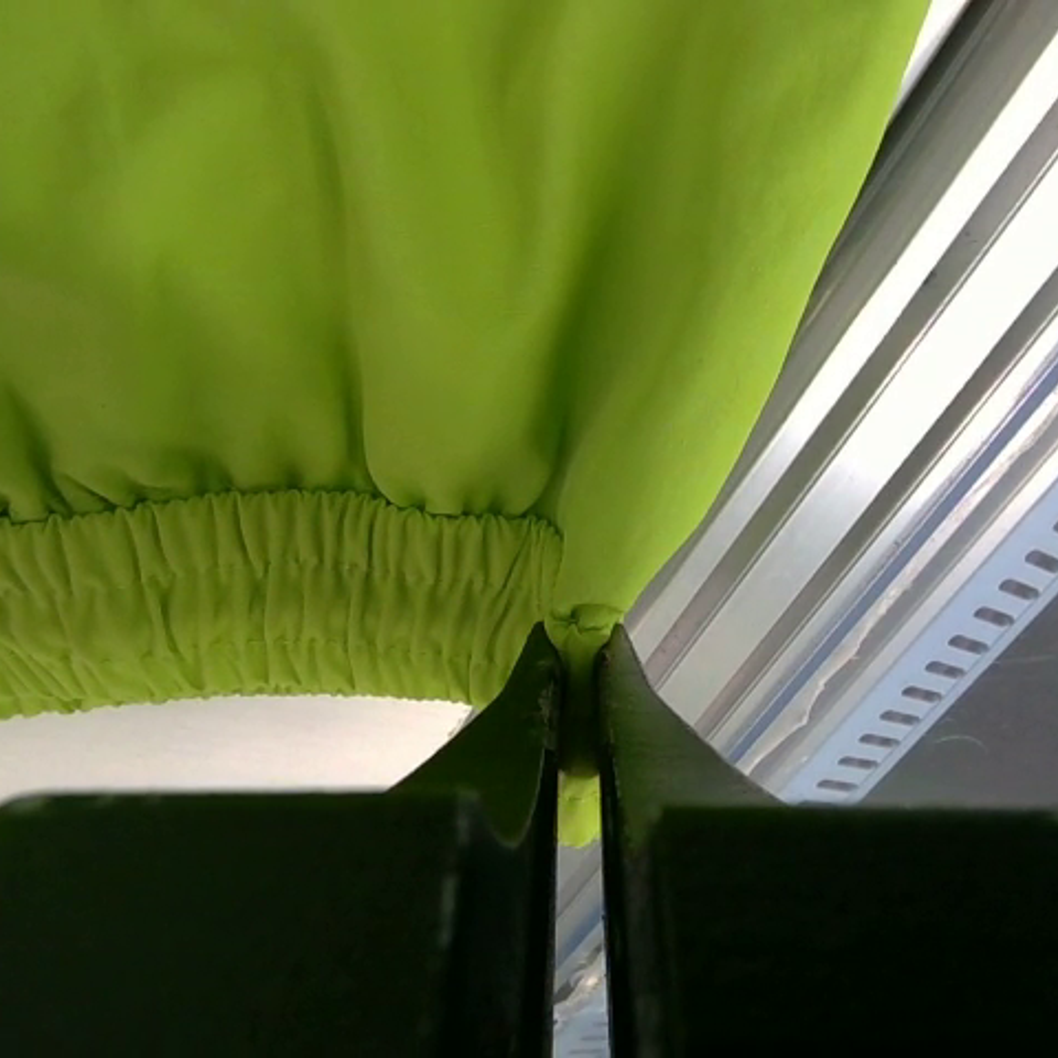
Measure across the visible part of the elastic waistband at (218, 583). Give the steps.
Real span ≈ 3.8 cm
Edges: (217, 498), (220, 694)
Span in the image = √((220 - 217)² + (694 - 498)²) = 196 px
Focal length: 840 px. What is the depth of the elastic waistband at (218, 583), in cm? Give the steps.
Depth = focal length · real span / span in the image = 840 · 3.8 / 196 = 16.3 cm
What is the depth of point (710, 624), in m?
0.223
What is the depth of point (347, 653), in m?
0.162
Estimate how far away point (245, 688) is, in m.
0.166
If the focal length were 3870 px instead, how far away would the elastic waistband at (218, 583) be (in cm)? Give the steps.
Depth = focal length · real span / span in the image = 3870 · 3.8 / 196 = 75.0 cm
